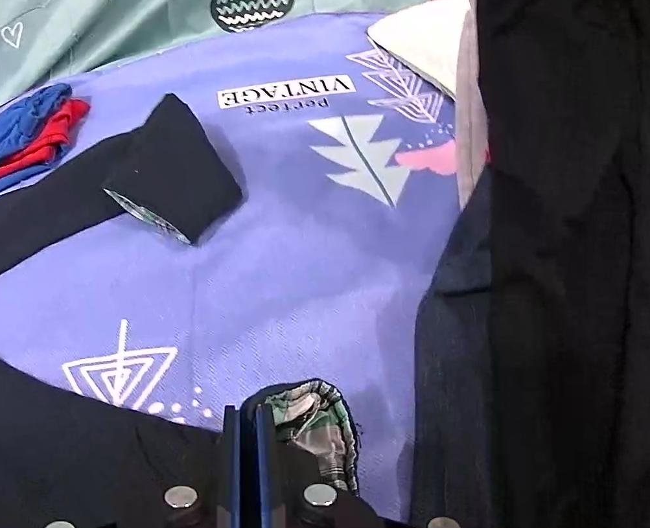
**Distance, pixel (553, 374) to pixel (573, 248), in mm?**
That's roughly 68 millimeters.

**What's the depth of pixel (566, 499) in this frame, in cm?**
11.9 centimeters or so.

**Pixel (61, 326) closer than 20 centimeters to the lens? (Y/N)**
N

